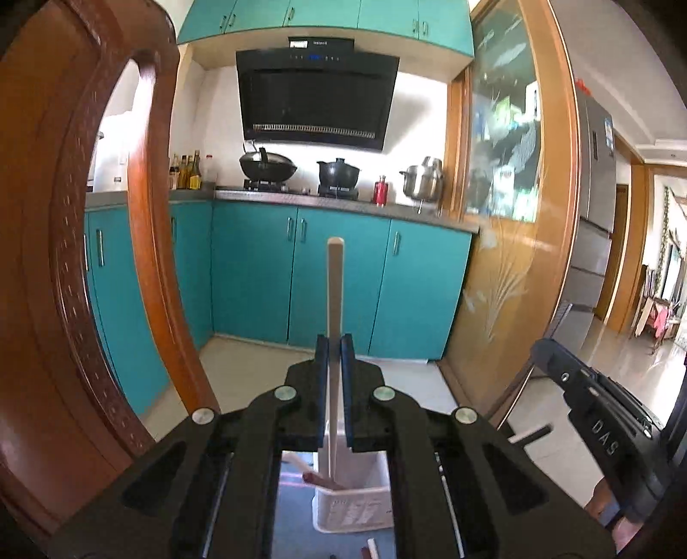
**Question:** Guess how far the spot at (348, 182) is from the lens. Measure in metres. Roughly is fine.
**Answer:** 1.36 m

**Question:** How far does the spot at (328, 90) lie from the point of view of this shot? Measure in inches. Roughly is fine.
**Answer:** 48 in

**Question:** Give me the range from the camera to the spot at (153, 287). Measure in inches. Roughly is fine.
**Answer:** 8 in

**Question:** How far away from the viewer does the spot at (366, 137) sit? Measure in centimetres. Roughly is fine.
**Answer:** 146 cm

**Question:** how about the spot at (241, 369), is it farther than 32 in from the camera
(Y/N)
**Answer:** Y

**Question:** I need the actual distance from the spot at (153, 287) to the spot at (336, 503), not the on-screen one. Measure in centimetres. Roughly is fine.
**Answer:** 26 cm

